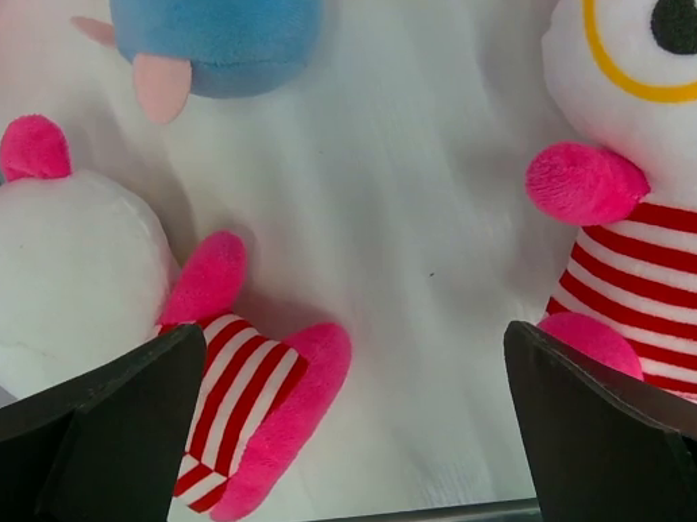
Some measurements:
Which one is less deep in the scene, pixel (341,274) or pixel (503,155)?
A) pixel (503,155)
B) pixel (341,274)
A
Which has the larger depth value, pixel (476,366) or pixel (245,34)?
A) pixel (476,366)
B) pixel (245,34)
A
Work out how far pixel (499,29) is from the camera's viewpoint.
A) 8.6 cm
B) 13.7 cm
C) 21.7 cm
C
